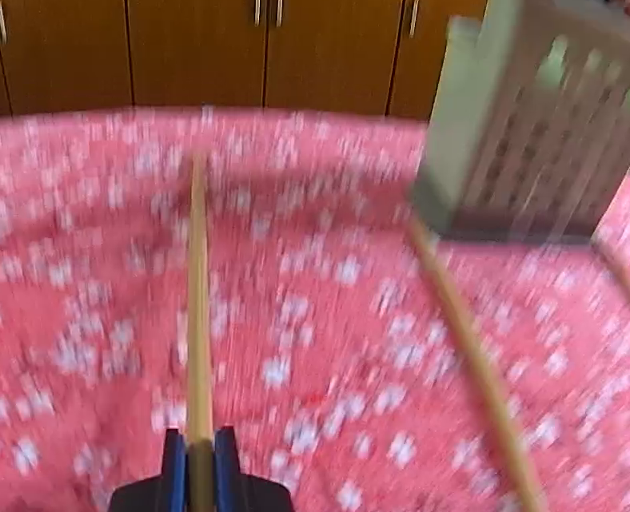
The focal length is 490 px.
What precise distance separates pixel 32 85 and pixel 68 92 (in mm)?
114

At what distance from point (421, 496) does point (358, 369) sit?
5.5cm

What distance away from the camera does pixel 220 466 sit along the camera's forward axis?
9.8 cm

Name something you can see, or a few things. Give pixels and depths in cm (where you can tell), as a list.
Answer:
- bamboo chopstick (198, 299)
- grey perforated utensil holder (542, 139): 23.1 cm

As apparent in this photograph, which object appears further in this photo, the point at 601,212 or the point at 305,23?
the point at 305,23

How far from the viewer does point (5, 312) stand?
0.570 feet

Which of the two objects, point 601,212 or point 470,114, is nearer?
point 470,114

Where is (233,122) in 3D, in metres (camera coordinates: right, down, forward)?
(-0.054, -0.095, 0.336)

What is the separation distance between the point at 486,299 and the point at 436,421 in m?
0.080

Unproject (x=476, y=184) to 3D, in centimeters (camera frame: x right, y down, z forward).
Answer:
(8.5, -3.8, 24.5)

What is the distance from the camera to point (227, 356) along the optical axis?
0.179m

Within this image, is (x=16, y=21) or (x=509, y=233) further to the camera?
(x=16, y=21)

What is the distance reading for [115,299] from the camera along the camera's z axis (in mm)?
191

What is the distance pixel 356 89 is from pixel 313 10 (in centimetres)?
27.5

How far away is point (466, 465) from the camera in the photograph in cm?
16.0

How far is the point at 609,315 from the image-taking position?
0.243 meters

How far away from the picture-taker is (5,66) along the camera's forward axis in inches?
45.16

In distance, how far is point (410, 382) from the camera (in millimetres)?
185
